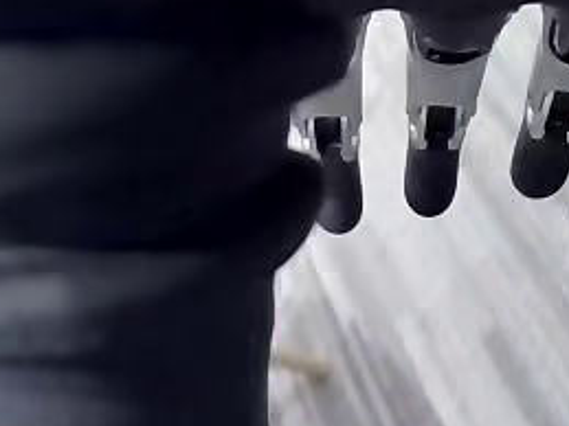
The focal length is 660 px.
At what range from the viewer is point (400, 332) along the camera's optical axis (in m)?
0.698

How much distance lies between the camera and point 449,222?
69.4cm

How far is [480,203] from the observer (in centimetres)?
66.8

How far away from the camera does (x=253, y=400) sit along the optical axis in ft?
0.214

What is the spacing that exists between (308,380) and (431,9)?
736 mm

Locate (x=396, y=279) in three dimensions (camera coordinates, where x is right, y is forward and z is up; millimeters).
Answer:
(123, 726, -74)

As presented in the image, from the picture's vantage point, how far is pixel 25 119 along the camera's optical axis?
0.048m

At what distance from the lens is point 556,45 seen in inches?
4.95

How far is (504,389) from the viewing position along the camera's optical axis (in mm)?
572

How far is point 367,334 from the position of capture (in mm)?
734

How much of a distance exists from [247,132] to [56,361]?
0.077ft

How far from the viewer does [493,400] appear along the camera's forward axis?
577 mm

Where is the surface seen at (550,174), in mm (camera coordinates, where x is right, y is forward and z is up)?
(68, 166, 10)

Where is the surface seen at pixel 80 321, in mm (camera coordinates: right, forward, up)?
(-15, 53, -8)

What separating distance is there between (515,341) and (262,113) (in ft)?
1.901

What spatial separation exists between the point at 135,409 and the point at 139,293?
0.037 feet
